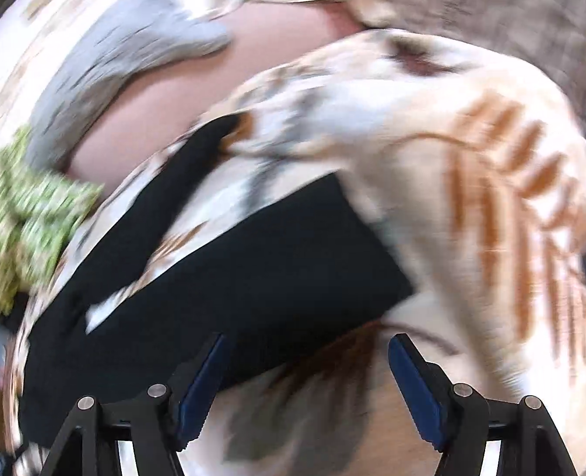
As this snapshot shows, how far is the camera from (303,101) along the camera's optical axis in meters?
0.270

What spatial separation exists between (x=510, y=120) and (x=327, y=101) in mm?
148

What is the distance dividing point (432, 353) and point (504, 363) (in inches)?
1.61

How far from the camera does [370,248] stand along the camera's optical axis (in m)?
0.155

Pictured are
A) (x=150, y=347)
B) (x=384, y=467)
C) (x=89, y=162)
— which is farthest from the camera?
(x=89, y=162)

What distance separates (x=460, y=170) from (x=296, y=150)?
6.40 inches

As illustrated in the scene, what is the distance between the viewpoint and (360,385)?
0.118 m

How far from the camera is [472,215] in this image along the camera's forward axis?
0.328ft

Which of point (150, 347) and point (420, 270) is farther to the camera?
point (150, 347)

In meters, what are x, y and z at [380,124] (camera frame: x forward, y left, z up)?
(0.144, -0.050, 0.069)

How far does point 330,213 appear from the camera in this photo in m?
0.178

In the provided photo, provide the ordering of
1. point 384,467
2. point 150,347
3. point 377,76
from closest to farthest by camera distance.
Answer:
point 384,467
point 150,347
point 377,76

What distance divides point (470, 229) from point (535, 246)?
0.114ft

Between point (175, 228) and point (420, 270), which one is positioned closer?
point (420, 270)

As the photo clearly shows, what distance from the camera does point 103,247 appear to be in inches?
10.43

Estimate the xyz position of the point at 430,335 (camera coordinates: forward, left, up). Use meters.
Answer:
(0.117, -0.070, -0.048)

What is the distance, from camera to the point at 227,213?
25.1cm

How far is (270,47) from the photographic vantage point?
0.413m

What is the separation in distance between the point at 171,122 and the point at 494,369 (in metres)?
0.588

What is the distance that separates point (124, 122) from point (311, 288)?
54.5cm

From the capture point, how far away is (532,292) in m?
0.078

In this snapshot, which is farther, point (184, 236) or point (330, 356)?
point (184, 236)

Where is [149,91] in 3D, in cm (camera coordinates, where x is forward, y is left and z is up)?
(42.4, 28.6, 30.0)
